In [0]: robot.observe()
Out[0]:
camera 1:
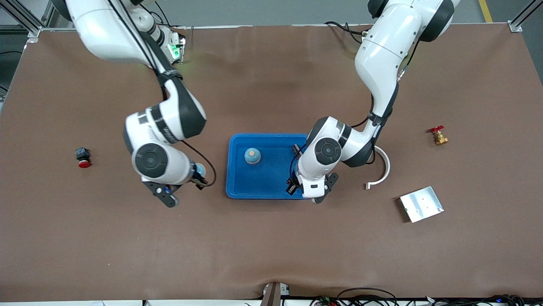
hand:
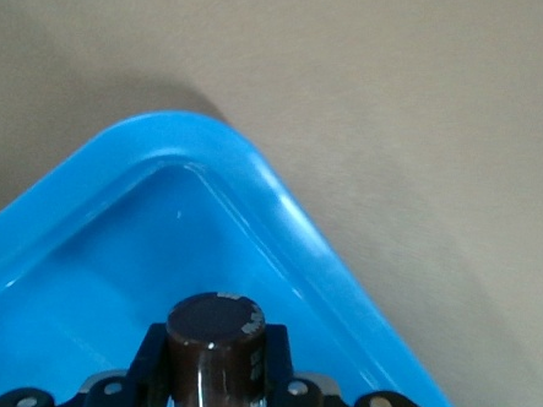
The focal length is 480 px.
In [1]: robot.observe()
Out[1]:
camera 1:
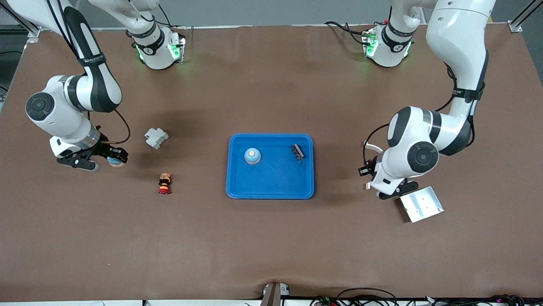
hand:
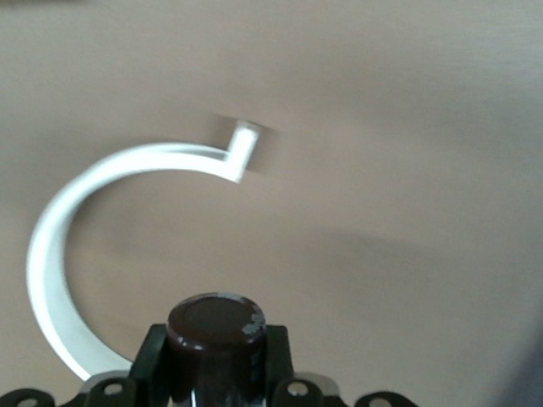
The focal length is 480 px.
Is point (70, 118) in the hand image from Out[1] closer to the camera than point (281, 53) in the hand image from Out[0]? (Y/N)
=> N
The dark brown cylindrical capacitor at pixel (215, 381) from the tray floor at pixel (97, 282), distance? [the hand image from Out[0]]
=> 76 millimeters
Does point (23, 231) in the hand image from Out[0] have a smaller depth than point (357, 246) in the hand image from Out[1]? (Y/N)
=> Y
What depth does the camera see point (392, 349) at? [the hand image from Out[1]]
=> 289 millimeters
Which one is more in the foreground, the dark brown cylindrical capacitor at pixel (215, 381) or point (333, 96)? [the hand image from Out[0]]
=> The dark brown cylindrical capacitor at pixel (215, 381)
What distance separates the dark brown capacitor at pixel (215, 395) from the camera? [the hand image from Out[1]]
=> 139 millimeters
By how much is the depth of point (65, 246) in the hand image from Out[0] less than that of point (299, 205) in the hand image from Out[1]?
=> 77 millimeters
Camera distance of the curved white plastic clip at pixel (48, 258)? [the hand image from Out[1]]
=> 251 millimeters
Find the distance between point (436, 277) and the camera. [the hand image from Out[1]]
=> 269 millimeters
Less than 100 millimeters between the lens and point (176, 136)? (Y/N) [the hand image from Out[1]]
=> N
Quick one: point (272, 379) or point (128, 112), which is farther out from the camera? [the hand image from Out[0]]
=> Point (128, 112)
